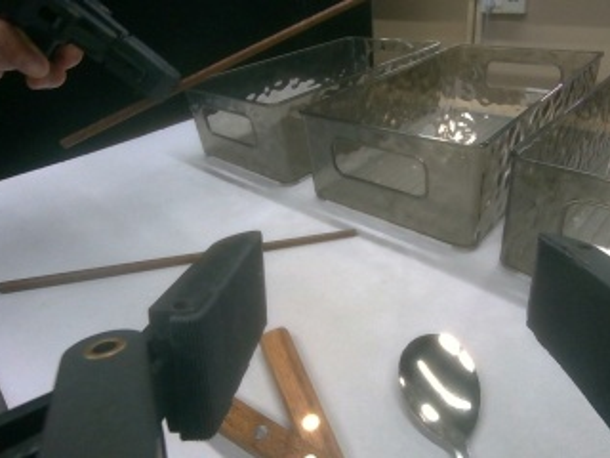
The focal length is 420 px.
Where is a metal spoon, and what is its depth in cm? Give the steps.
Position in the image: (439, 378)
Endpoints: (403, 395), (479, 395)
Span in pixels = 479 - 403 = 76 px
Physical span ≈ 3.4 cm
Depth = focal length * physical span / span in pixels = 420 * 3.4 / 76 = 18.8 cm
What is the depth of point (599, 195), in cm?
20.1
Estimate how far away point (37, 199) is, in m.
0.402
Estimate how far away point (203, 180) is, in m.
0.411
